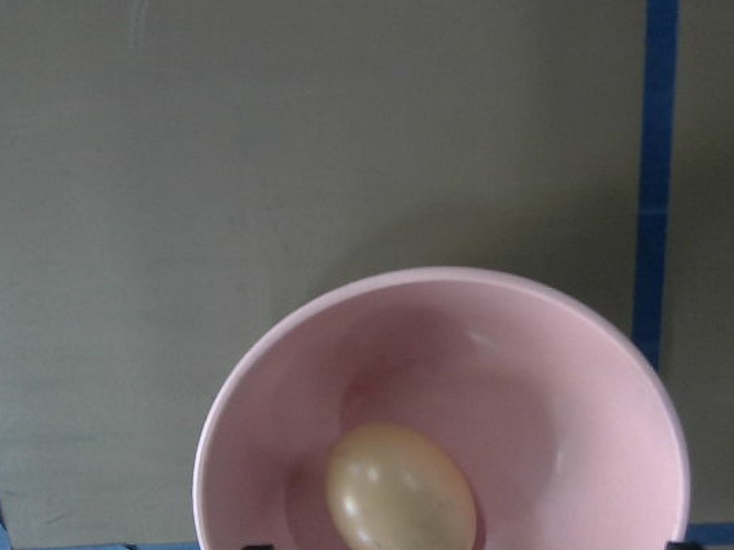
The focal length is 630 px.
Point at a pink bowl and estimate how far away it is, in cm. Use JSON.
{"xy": [554, 417], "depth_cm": 20.7}
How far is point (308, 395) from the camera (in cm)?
19.8
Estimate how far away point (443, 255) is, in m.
0.208
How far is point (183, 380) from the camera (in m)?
0.220
